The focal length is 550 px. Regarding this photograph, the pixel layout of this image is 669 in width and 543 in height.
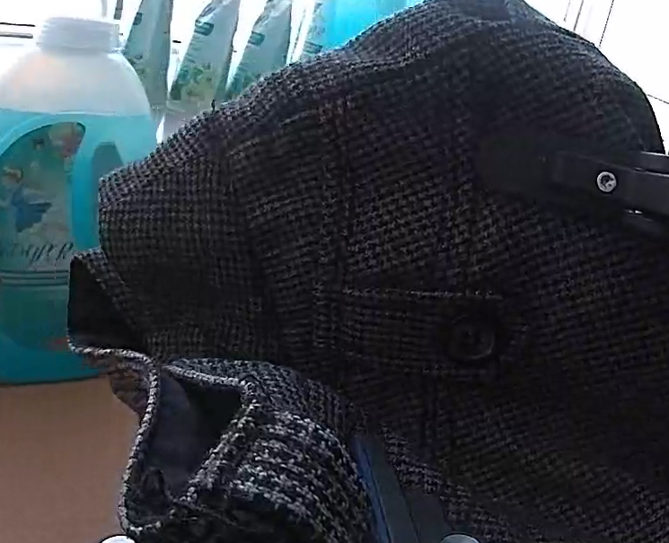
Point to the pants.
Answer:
(435,280)

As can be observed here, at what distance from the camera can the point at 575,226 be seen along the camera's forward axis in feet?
0.438

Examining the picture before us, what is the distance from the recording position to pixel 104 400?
15.60 inches

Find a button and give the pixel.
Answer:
(467, 340)

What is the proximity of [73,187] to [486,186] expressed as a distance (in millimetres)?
294

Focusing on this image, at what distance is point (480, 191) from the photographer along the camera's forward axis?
13.8 centimetres

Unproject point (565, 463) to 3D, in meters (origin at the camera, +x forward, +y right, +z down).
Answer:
(0.133, 0.063, 0.050)

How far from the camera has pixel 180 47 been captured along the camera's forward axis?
57.7 cm

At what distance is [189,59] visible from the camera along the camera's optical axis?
1.855 ft

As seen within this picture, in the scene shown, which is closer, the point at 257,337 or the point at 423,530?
the point at 423,530

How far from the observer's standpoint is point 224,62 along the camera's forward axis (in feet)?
1.873

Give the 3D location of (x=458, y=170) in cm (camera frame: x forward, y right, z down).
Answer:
(13.9, 3.2, -2.6)

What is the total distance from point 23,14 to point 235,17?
68.8 centimetres

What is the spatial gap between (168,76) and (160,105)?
0.113 feet

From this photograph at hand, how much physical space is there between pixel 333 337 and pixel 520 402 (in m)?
0.056

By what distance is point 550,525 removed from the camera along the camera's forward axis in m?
0.121

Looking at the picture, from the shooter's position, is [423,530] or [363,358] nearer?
[423,530]

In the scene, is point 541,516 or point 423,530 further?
point 541,516

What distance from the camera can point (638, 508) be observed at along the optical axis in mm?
123
